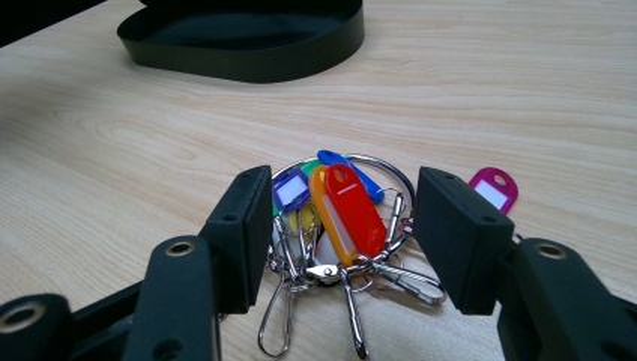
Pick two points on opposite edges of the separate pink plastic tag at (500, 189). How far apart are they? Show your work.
Actual size ≈ 2.1 cm
Edges: (479, 171), (514, 201)
Size in the image = √((514 - 479)² + (201 - 171)²) = 46 px
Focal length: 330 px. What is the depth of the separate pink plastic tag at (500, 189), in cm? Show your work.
Distance from the camera = focal length × actual size / size in the image = 330 × 2.1 / 46 = 15.1 cm
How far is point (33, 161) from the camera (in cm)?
25.5
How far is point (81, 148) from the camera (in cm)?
25.8
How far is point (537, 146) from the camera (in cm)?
18.1
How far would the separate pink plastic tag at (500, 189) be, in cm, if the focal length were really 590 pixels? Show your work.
Distance from the camera = focal length × actual size / size in the image = 590 × 2.1 / 46 = 26.9 cm
